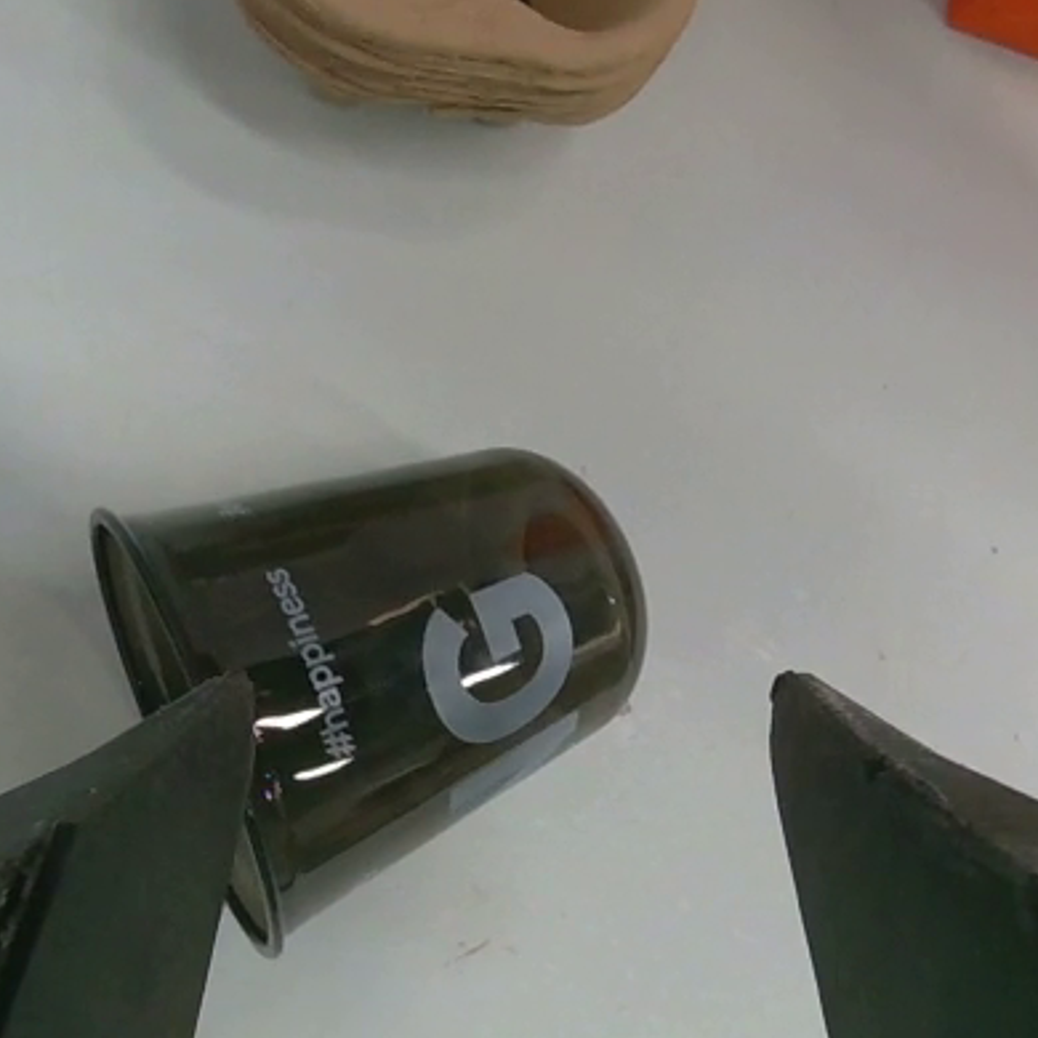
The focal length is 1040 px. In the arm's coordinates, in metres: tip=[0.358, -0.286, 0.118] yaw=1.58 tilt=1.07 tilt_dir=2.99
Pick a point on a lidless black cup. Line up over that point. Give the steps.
Lidless black cup: at (432, 626)
Where the gripper would land: (459, 716)
Error right in the picture: about -0.006 m
Error up in the picture: about 0.015 m
Picture right, in the arm's axes = (cos(yaw), sin(yaw)) = (cos(1.58), sin(1.58)) = (-0.009, 1.000)
Picture up, in the arm's axes = (-sin(yaw), cos(yaw)) = (-1.000, -0.009)
Move = error right * picture right + error up * picture up = -0.006 * (-0.009, 1.000) + 0.015 * (-1.000, -0.009) = (-0.015, -0.006) m
Goal = tip + move = (0.358, -0.286) + (-0.015, -0.006) = (0.343, -0.292) m
Length of the move = sqrt((-0.015)^2 + (-0.006)^2) = 0.016 m
Lined up before moving (within 0.02 m)? 0.016 < 0.02, so yes
